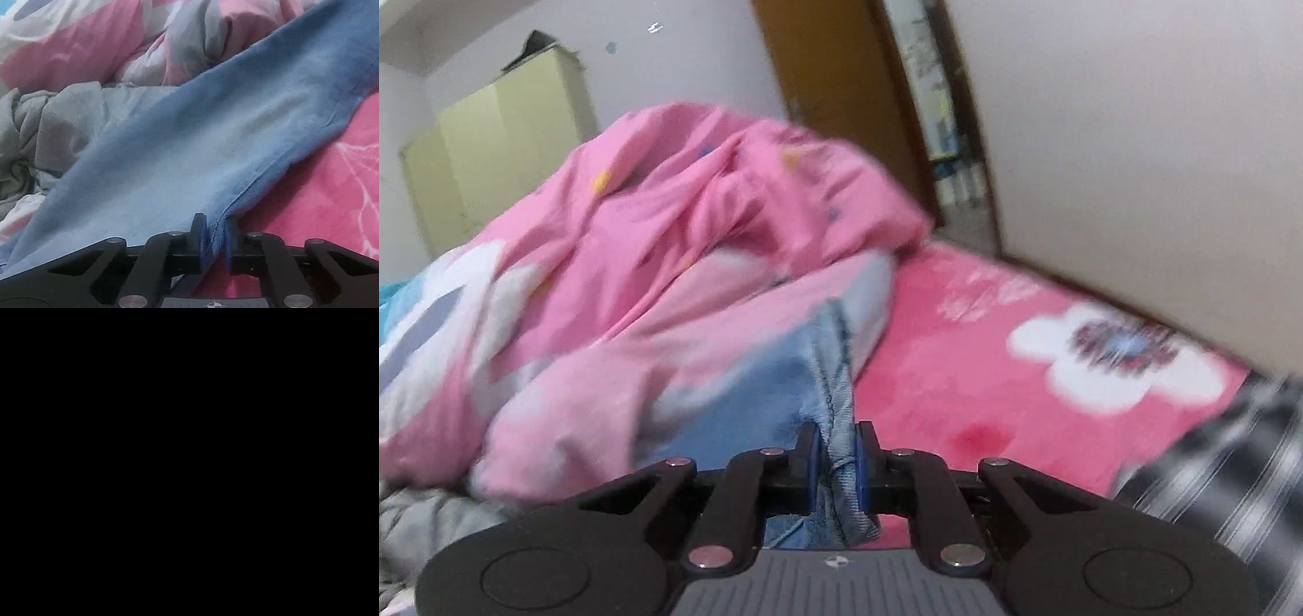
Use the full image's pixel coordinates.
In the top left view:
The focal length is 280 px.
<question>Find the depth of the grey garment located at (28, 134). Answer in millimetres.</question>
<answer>That's 323 millimetres.</answer>
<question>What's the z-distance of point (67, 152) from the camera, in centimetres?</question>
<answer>About 33.7 centimetres from the camera.</answer>
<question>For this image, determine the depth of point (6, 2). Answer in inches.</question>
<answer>It's about 17.8 inches away.</answer>
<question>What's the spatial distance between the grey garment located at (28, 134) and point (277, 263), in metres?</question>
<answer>They're about 0.345 metres apart.</answer>
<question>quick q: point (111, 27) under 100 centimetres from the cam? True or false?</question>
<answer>true</answer>
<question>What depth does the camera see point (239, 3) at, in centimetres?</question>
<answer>36.6 centimetres or so.</answer>
